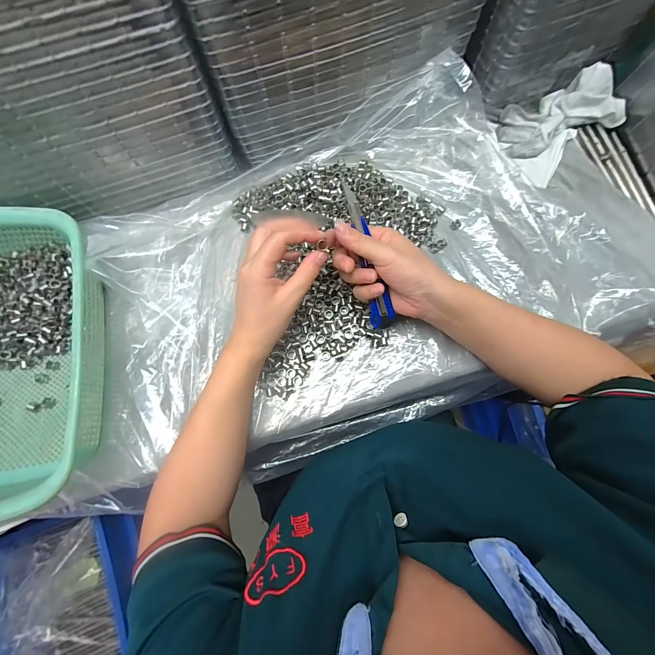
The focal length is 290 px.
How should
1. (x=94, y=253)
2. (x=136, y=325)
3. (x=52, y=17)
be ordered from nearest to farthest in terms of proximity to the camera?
(x=52, y=17)
(x=94, y=253)
(x=136, y=325)

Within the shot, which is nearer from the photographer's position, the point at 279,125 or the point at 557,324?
the point at 557,324

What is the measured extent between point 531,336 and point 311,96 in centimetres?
34.0

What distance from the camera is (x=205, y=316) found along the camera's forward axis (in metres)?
0.347

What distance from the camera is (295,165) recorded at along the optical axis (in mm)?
378

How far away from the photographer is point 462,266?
0.351 metres

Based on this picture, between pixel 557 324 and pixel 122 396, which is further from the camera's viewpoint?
pixel 122 396

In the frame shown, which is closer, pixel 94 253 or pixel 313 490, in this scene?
pixel 313 490

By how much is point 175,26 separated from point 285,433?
0.375 metres

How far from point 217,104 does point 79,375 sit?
0.992 feet

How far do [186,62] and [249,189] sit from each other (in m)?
0.134

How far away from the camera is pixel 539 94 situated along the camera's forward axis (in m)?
0.367

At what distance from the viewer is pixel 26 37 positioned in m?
0.204

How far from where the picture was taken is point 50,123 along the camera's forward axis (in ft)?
0.843

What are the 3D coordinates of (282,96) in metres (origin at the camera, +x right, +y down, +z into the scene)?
(-0.048, -0.244, 0.303)

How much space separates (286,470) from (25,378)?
0.321m

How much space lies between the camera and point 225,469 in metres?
0.279

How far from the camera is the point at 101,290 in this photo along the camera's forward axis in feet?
1.143

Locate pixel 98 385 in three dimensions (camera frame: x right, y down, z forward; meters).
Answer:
(-0.263, 0.067, 0.330)

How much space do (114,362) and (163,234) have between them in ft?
0.530

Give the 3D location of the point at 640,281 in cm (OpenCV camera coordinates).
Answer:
(35.5, -5.2, 32.6)

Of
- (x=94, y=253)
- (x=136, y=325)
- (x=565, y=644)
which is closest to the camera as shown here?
(x=565, y=644)

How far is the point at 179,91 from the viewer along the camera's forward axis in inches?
10.63
